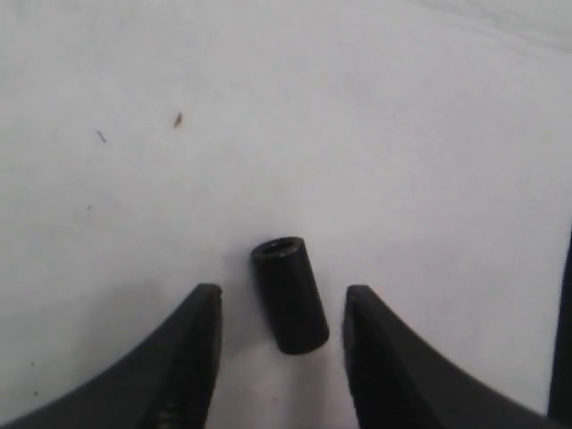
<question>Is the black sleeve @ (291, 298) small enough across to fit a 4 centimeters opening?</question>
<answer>Yep.</answer>
